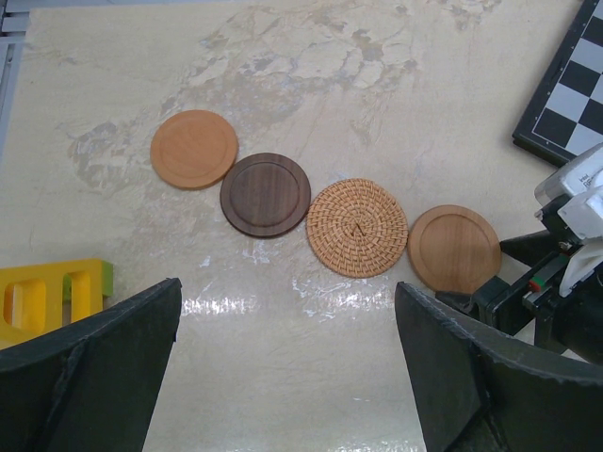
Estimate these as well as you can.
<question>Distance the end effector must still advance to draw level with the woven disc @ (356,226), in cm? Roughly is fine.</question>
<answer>16 cm</answer>
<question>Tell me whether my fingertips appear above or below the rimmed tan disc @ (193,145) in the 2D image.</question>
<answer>below</answer>
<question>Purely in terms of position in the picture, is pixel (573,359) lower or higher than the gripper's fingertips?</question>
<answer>lower</answer>
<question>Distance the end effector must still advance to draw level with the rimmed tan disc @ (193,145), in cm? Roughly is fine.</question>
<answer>24 cm</answer>
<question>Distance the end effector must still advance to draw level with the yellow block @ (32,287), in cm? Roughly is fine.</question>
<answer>5 cm</answer>
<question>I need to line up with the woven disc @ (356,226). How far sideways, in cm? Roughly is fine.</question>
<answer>right 6 cm</answer>
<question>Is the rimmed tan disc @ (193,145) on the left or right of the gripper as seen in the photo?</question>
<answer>left</answer>
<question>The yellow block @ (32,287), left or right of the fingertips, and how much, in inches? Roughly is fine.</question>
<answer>left 7 in</answer>
